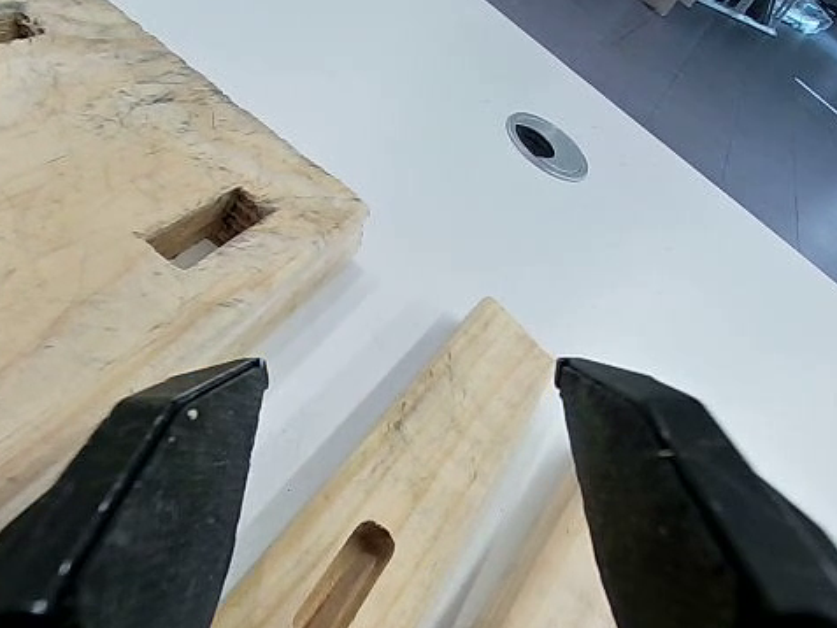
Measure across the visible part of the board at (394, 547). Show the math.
Physical size ~ 3.4 cm
Opposite edges: (313, 500), (442, 575)
Size in pixels = sqrt((442 - 313)**2 + (575 - 500)**2) = 149 px
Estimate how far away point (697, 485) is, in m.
0.060
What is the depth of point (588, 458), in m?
0.089
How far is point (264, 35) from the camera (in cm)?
25.5
